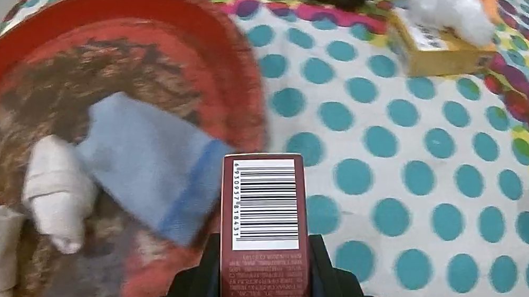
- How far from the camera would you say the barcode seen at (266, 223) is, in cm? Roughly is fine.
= 10
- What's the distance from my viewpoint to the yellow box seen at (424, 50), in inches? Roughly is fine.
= 8
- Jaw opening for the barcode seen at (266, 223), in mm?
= 20
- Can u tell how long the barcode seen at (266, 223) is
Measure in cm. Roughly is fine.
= 3
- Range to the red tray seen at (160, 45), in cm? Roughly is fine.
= 25
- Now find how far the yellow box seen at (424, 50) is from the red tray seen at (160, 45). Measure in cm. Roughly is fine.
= 21
